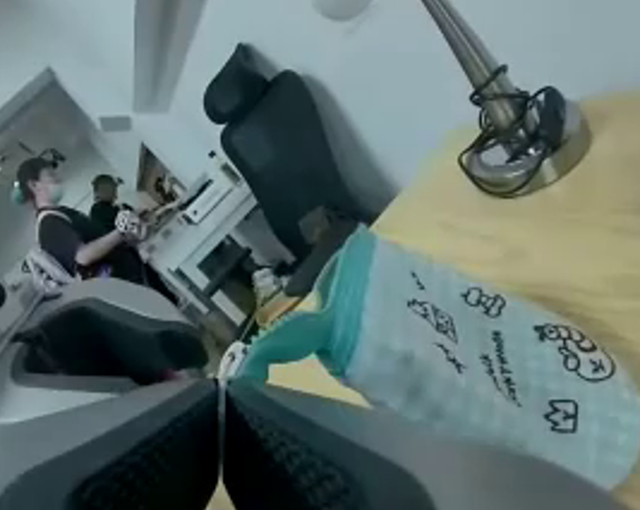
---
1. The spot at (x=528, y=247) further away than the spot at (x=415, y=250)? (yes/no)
no
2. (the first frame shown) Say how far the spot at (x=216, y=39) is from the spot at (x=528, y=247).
Straight line: 1.170 meters.
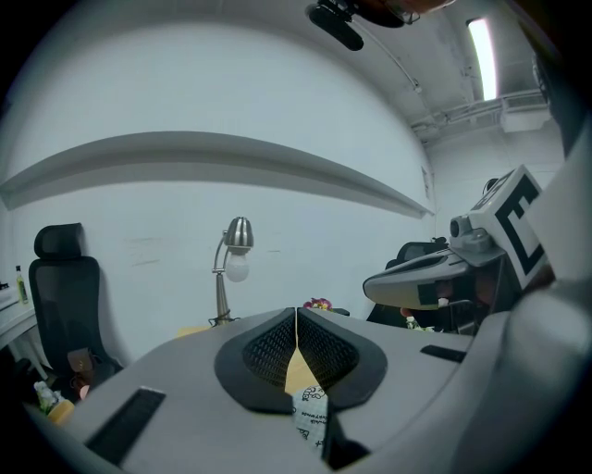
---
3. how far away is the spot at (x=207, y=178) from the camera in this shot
Approximately 0.570 meters.
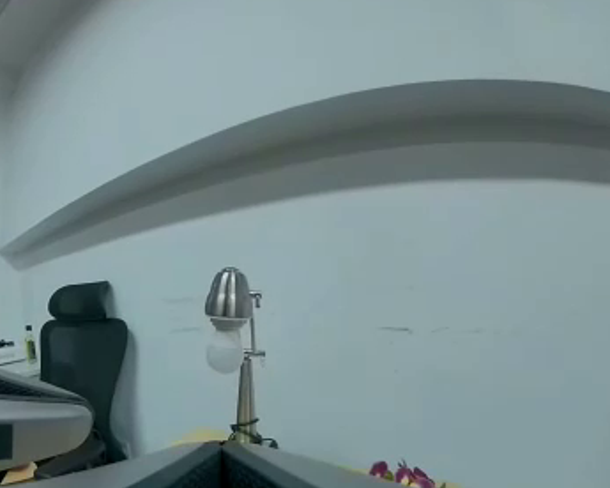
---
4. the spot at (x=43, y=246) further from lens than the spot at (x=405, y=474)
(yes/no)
yes
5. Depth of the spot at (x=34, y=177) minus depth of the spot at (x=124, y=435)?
Roughly 0.215 meters.
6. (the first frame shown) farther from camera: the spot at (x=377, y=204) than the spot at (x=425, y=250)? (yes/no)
yes
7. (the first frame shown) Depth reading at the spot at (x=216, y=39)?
That's 1.071 meters.
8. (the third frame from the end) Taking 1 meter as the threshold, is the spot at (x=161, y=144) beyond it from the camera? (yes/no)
yes
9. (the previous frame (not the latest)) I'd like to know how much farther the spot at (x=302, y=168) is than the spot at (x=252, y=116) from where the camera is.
Just about 0.306 meters.
